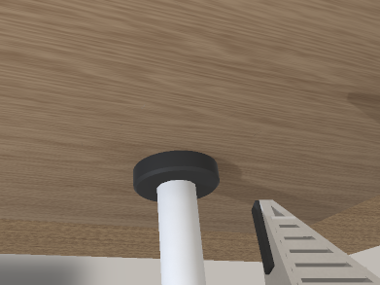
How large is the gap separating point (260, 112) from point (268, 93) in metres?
0.024

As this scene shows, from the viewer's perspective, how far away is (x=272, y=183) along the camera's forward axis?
43.3 centimetres

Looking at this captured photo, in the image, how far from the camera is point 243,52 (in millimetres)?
238

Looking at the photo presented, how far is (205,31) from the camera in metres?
0.219

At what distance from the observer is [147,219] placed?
0.511m

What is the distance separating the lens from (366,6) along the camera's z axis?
219mm

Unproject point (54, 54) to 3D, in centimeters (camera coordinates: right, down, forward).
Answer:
(-8.6, -5.6, 21.9)

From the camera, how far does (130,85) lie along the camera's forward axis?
253 mm

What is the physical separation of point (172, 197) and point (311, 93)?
0.153 meters

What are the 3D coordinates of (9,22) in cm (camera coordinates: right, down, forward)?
(-10.2, -6.9, 19.5)

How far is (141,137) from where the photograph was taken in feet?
1.036

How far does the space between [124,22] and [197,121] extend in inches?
4.68

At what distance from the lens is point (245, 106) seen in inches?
11.46

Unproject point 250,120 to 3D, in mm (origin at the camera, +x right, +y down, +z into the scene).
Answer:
(50, -19, 309)

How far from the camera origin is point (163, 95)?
0.268 meters
